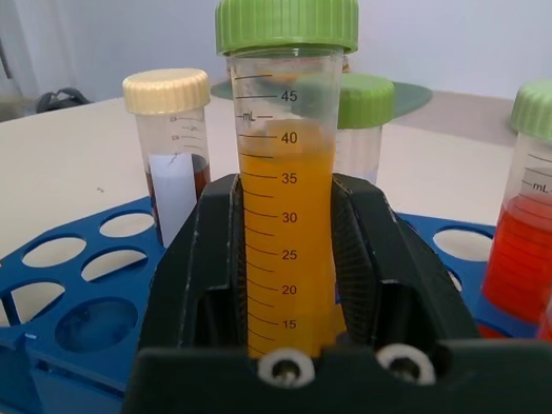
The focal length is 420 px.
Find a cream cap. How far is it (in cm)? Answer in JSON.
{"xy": [163, 91], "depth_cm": 15.2}
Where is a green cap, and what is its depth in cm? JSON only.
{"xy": [286, 15], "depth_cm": 8.2}
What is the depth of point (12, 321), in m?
0.16
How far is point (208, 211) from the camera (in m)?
0.09
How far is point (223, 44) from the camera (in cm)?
9.0
